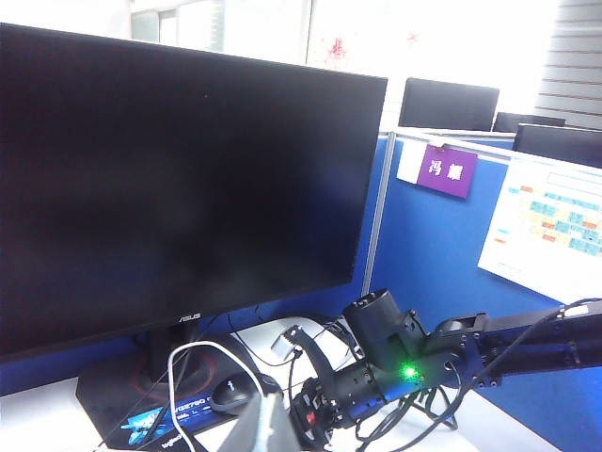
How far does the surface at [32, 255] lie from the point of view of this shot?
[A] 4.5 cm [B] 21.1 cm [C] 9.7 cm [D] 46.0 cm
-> [D]
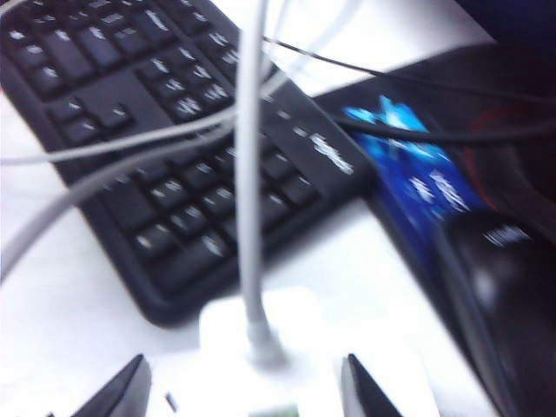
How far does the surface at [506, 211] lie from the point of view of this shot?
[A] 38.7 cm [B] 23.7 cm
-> [B]
